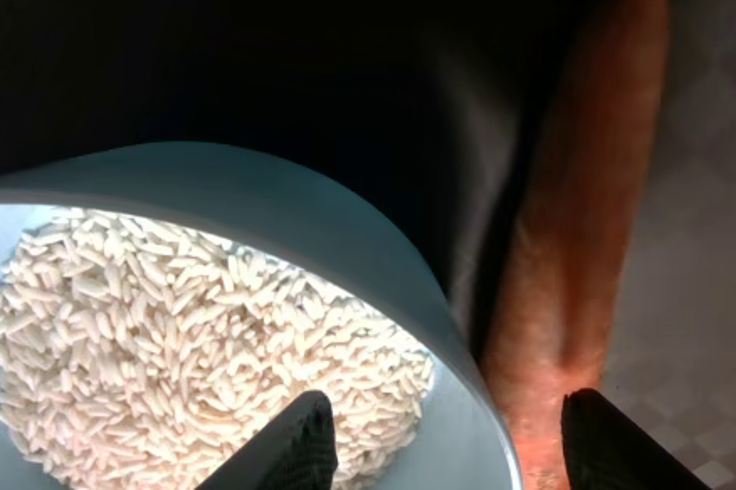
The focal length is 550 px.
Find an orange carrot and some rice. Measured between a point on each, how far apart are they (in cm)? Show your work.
Orange carrot: at (543, 358), depth ≈ 10.9 cm
Rice: at (167, 333), depth ≈ 11.2 cm
Difference across the image ≈ 7.7 cm
Depth difference = 11.2 - 10.9 = 0.3 cm
Total distance = √(difference across the image² + depth difference²) = √(7.7² + 0.3²) = 7.7 cm
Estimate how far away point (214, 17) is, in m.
0.094
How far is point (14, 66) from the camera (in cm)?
9.7
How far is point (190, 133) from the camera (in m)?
0.104
